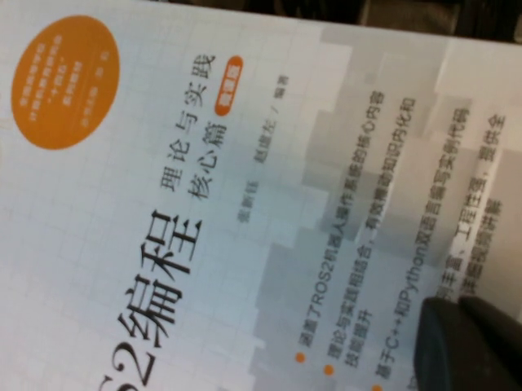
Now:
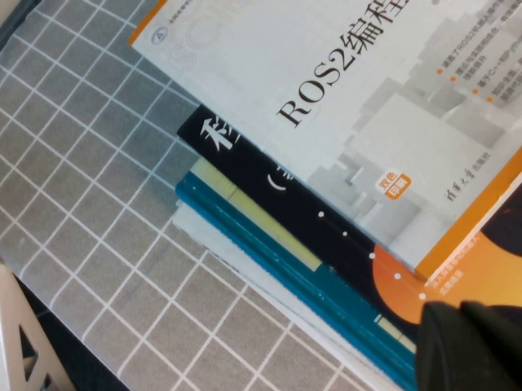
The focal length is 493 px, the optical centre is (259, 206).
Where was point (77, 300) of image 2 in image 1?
out of view
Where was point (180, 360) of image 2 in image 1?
out of view
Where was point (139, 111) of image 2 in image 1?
out of view
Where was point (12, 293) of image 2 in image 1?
out of view
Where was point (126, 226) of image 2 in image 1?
out of view
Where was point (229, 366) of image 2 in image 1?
out of view
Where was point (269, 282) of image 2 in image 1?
out of view
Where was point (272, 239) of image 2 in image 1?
out of view
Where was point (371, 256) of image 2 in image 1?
out of view
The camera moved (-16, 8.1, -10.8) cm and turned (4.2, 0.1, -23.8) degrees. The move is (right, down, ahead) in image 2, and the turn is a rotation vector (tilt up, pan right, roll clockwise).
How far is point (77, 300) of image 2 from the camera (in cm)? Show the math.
Same point in image 1: out of view, so can't triangulate
Depth ≈ 44.5 cm
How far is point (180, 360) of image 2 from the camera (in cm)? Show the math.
Same point in image 1: out of view, so can't triangulate
Depth ≈ 40.1 cm
